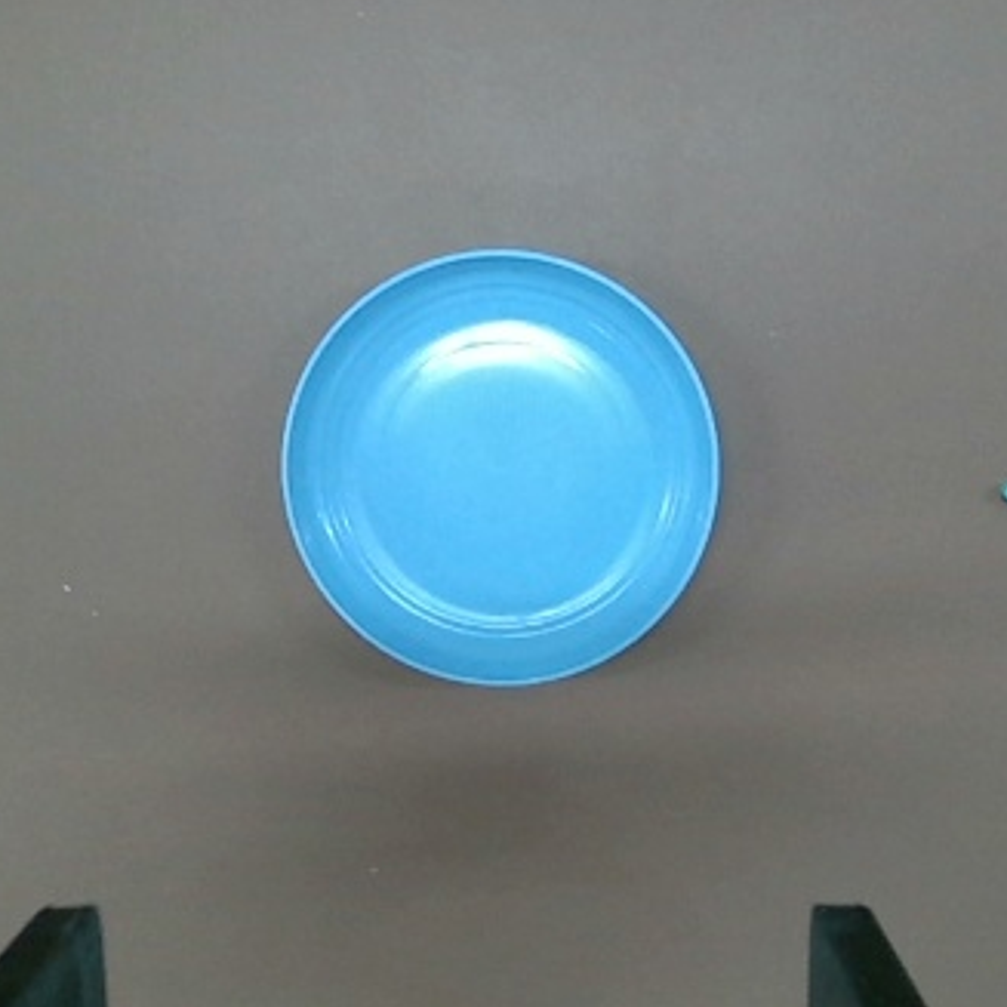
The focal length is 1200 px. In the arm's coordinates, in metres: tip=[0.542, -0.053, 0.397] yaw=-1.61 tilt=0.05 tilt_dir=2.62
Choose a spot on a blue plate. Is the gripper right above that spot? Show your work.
Blue plate: pixel (497, 469)
Going straight down, the gripper lands at: (535, 501)
Error right in the picture ≈ -0.018 m
Error up in the picture ≈ 0.015 m
Picture right, in the arm's axes = (cos(yaw), sin(yaw)) = (cos(-1.61), sin(-1.61)) = (-0.039, -0.999)
Picture up, in the arm's axes = (-sin(yaw), cos(yaw)) = (0.999, -0.039)
Move = error right × picture right + error up × picture up = -0.018 × (-0.039, -0.999) + 0.015 × (0.999, -0.039) = (0.016, 0.017) m
Target = tip + move = (0.542, -0.053) + (0.016, 0.017) = (0.558, -0.036) m
Distance to move = √(0.016² + 0.017²) = 0.023 m
Lined up (within 0.02 m)? 0.023 ≥ 0.02, so no
